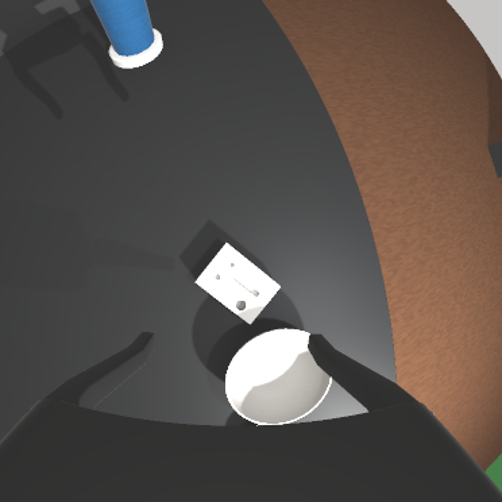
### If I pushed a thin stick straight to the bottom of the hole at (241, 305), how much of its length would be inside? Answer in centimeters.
1.2

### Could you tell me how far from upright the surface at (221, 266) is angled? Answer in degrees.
89

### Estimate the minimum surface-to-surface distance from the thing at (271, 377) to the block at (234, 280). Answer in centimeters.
1.6

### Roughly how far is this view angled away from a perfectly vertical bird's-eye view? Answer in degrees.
8

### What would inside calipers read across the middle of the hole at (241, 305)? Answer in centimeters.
1.3

